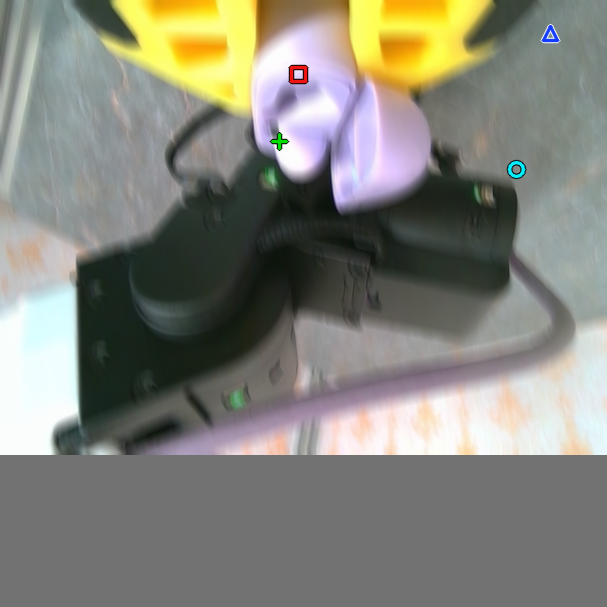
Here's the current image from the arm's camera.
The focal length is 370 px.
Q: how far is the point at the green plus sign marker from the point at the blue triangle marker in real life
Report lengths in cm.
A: 27.7 centimetres
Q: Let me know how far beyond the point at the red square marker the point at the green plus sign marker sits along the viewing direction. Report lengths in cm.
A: 2.3 centimetres
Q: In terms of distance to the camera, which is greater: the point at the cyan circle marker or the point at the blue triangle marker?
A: the point at the cyan circle marker
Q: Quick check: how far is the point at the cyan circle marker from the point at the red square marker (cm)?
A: 34.6 centimetres
